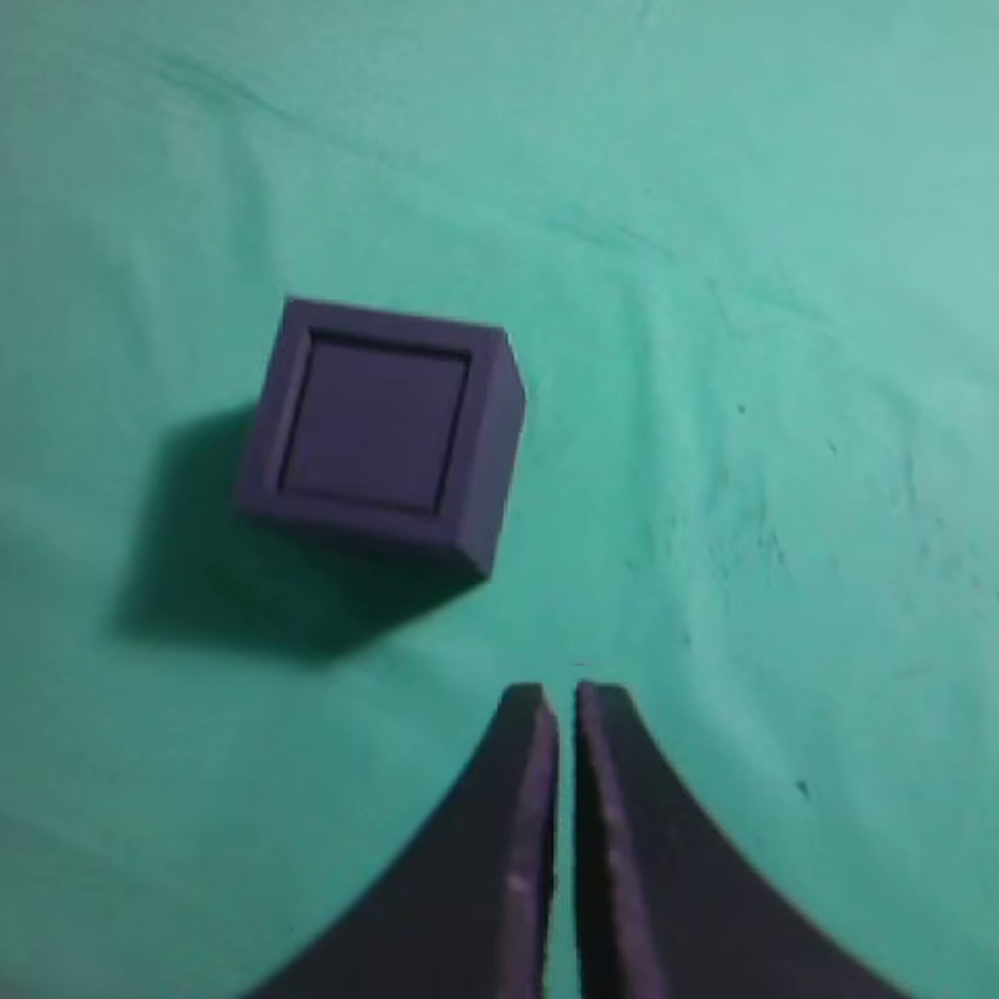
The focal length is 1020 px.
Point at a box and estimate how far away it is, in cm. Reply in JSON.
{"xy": [485, 469], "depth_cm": 37.4}
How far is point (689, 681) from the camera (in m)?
0.405
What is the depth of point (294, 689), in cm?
41.5
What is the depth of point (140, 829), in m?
0.405
